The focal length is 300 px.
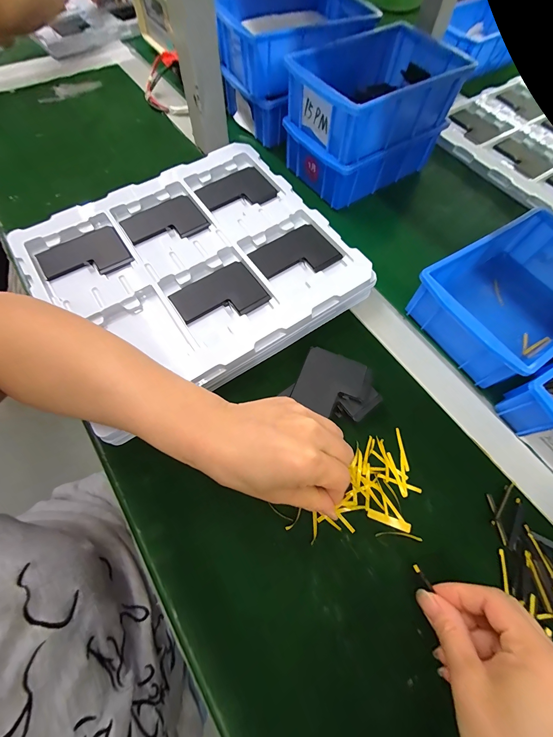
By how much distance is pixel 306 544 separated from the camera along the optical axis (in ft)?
0.811

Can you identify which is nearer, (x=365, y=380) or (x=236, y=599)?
(x=236, y=599)

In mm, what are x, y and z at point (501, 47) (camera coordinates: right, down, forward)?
(412, -590, 548)

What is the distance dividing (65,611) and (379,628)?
0.222 metres

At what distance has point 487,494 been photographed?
267mm

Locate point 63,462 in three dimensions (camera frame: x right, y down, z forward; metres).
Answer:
(-0.383, 0.168, 0.536)

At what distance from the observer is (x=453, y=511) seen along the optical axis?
260 millimetres

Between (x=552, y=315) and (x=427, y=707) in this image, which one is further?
(x=552, y=315)

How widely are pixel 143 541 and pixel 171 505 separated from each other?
0.034 meters

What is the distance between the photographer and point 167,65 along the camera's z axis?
1.583ft

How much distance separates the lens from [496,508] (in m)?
0.261

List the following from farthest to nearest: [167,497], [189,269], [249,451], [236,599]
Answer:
[189,269] > [167,497] > [236,599] > [249,451]

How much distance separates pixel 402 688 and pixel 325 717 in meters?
0.058

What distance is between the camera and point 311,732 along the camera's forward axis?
199 millimetres

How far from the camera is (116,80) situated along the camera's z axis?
21.17 inches

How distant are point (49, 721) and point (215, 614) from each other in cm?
10.2

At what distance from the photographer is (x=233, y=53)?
1.370 feet

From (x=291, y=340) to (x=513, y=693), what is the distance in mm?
278

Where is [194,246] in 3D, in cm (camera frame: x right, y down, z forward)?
(-9.4, -13.9, 34.1)

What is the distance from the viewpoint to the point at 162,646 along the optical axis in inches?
10.53

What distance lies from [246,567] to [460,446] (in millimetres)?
224

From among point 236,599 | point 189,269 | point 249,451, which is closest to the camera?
point 249,451

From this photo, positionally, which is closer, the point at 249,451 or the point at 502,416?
the point at 249,451
